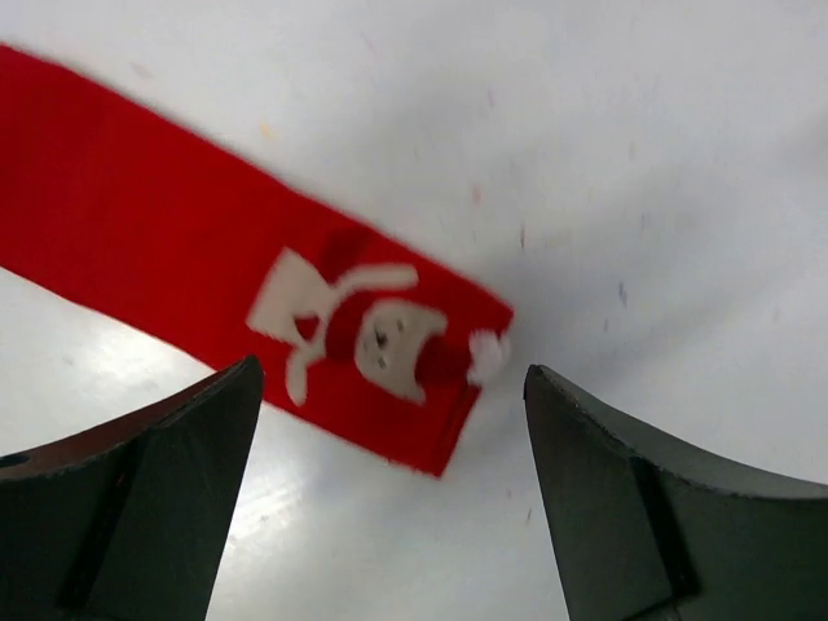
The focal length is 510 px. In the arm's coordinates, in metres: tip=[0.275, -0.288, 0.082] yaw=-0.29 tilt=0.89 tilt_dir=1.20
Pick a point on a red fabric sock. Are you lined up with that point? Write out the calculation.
Red fabric sock: at (133, 219)
Spot straight below the gripper: (383, 355)
Gap right in the image: about -0.102 m
Gap up in the image: about 0.055 m
Image right, in the arm's axes = (cos(yaw), sin(yaw)) = (cos(-0.29), sin(-0.29)) = (0.958, -0.286)
Image up, in the arm's axes = (-sin(yaw), cos(yaw)) = (0.286, 0.958)
Move = gap right * image right + gap up * image up = -0.102 * (0.958, -0.286) + 0.055 * (0.286, 0.958) = (-0.082, 0.082) m
Goal = tip + move = (0.275, -0.288) + (-0.082, 0.082) = (0.193, -0.206) m
Distance to move = sqrt((-0.082)^2 + 0.082^2) = 0.116 m
Lined up (within 0.02 m)? 0.116 >= 0.02, so no
